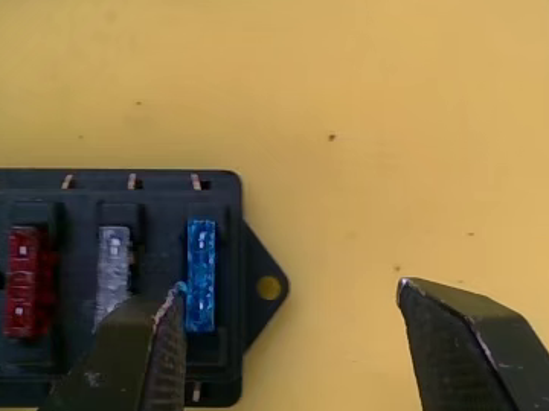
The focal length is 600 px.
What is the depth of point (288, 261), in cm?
14.3
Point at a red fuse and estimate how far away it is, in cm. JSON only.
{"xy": [31, 293], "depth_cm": 12.2}
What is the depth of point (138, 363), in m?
0.071
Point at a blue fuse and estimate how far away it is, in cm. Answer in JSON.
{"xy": [200, 303], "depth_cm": 12.6}
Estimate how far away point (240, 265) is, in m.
0.134
